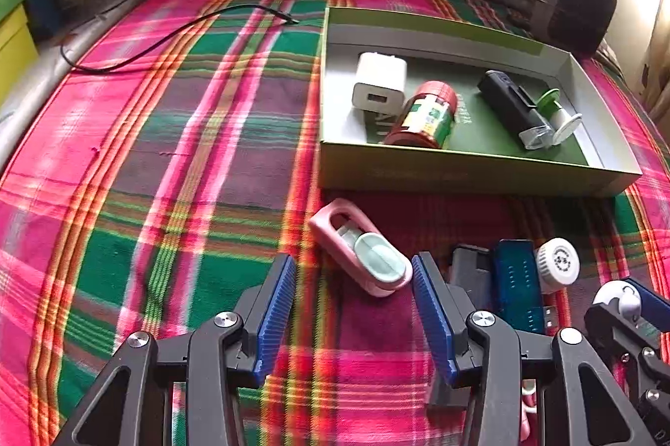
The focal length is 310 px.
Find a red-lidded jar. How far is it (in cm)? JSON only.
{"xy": [424, 115], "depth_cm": 15.0}
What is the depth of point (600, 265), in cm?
14.8
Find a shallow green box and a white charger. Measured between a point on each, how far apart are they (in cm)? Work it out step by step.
Shallow green box: at (476, 177), depth ≈ 15.1 cm
White charger: at (379, 83), depth ≈ 17.8 cm
Difference in the image plane ≈ 7.5 cm
Depth difference = 17.8 - 15.1 = 2.7 cm
Straight-line distance = √(difference in the image plane² + depth difference²) = √(7.5² + 2.7²) = 8.0 cm
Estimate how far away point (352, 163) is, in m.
0.140
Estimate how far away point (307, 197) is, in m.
0.155
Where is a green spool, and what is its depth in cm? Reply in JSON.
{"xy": [558, 115], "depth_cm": 18.8}
